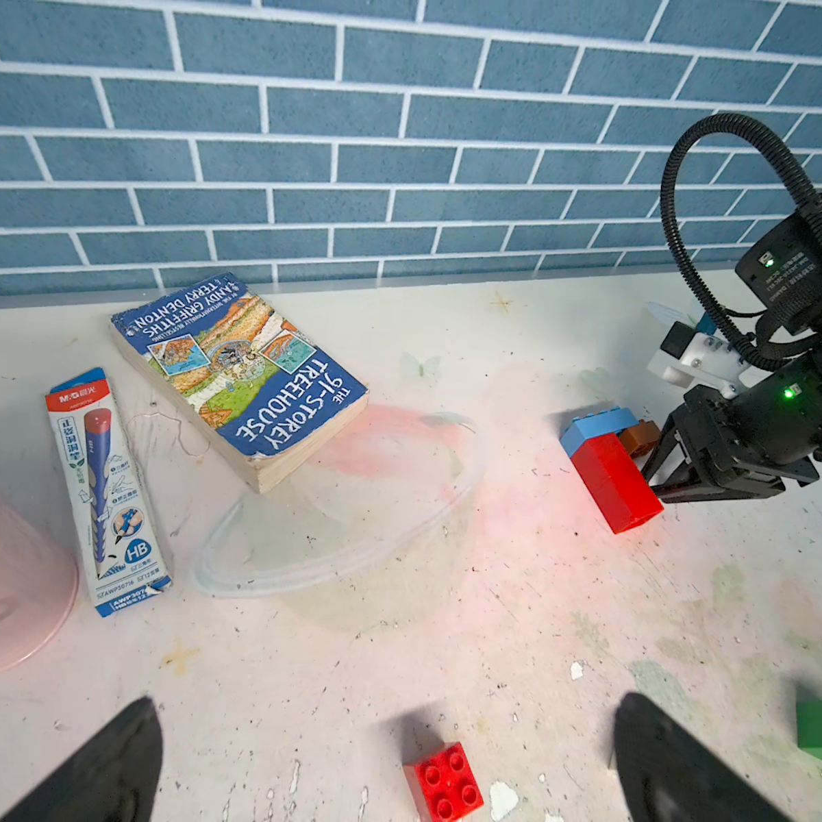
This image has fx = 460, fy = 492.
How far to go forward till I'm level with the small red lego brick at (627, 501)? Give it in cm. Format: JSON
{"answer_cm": 26.1}
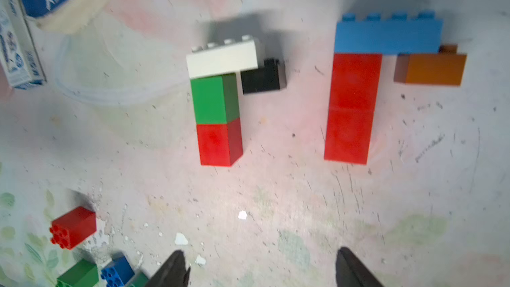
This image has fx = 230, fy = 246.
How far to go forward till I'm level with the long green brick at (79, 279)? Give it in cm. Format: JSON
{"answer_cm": 14.6}
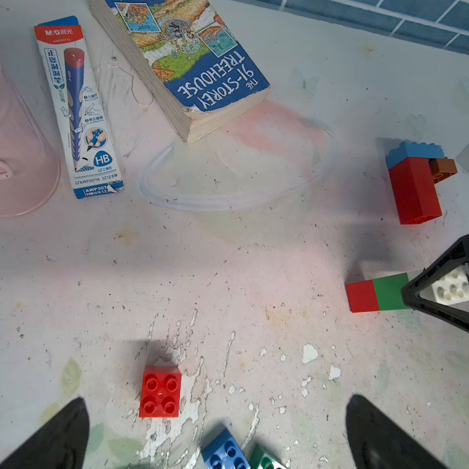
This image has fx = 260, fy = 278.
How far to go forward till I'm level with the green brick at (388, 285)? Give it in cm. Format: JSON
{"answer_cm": 16.1}
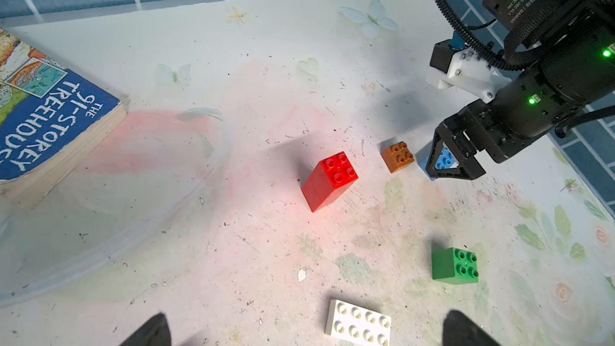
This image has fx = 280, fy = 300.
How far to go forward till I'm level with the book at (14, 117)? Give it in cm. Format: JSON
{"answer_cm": 19.2}
